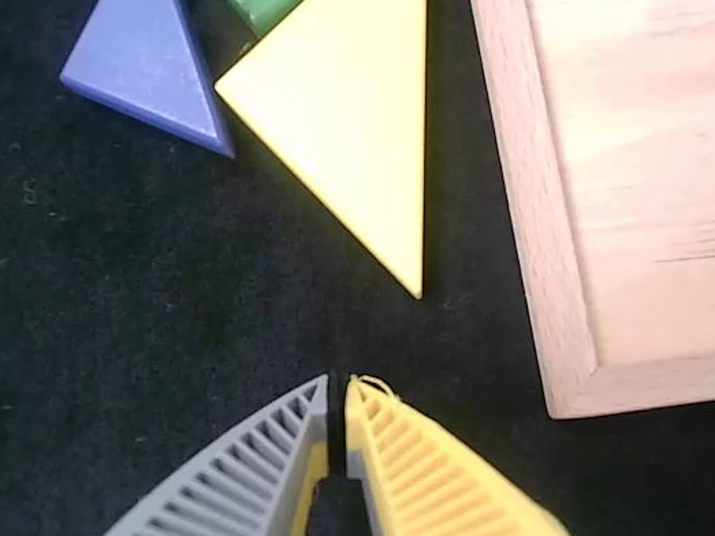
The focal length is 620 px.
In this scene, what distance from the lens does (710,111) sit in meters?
0.136

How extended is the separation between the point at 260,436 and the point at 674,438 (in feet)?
0.281

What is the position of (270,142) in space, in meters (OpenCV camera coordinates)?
(-0.020, -0.028, 0.141)

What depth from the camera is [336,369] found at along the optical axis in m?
0.140

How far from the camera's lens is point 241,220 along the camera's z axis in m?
0.147

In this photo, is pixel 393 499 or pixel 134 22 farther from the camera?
pixel 134 22

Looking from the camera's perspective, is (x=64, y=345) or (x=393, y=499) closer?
(x=393, y=499)

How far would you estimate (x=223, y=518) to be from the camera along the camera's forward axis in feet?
0.288

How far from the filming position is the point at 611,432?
0.130m

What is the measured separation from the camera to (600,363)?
130mm

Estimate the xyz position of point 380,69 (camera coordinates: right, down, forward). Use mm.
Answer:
(5, -44, 140)

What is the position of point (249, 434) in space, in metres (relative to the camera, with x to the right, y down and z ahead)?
(-0.019, 0.029, 0.110)

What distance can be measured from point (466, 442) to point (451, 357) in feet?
0.060

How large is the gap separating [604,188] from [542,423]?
0.174 ft

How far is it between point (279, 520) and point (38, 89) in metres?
0.126

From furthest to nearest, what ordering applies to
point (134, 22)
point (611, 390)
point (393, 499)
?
point (134, 22)
point (611, 390)
point (393, 499)

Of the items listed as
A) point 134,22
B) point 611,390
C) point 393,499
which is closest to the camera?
point 393,499

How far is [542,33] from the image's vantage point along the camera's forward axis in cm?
14.3

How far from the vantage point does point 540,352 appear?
5.17 inches

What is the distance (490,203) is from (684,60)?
0.053 metres

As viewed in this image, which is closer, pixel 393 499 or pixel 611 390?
pixel 393 499

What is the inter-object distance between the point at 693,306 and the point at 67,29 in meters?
0.162

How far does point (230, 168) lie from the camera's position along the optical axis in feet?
0.490
